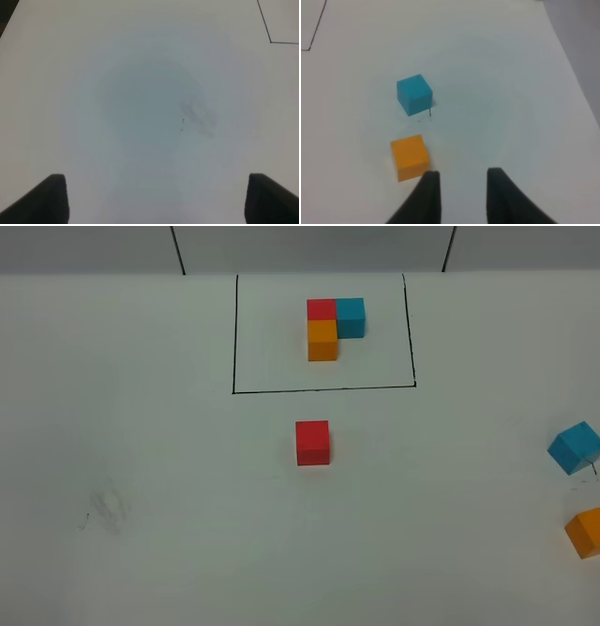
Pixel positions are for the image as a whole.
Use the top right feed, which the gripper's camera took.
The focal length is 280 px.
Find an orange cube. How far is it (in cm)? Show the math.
Location: (410, 156)
Edge pixels: (406, 137), (415, 177)
Size in pixels = √((415 - 406)² + (177 - 137)²) = 41 px
Real size ≈ 5.3 cm
Distance = focal length × real size / size in pixels = 280 × 5.3 / 41 = 36.2 cm
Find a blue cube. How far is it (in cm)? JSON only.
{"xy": [414, 93], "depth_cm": 41.1}
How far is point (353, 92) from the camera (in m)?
0.453
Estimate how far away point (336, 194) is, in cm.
34.9
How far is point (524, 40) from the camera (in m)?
0.586
